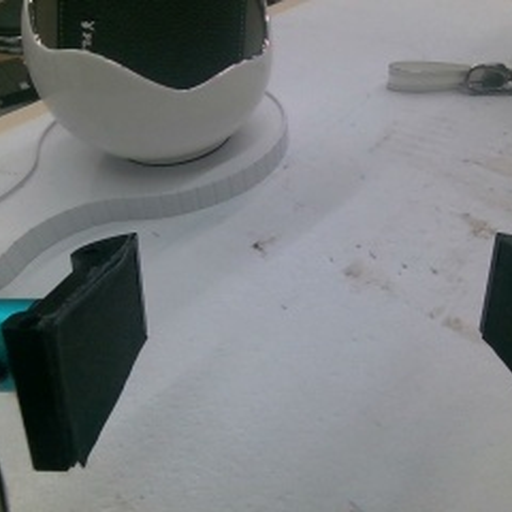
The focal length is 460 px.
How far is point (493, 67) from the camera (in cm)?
35.5
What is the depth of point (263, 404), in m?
0.179
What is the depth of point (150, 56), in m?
0.249
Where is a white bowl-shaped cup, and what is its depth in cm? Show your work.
Pixel: (154, 122)
Endpoints: (30, 72), (253, 108)
Apparent size = sqrt((253 - 30)^2 + (108 - 72)^2) = 226 px
Real size ≈ 11.8 cm
Distance from the camera = focal length * real size / apparent size = 460 * 11.8 / 226 = 24.0 cm
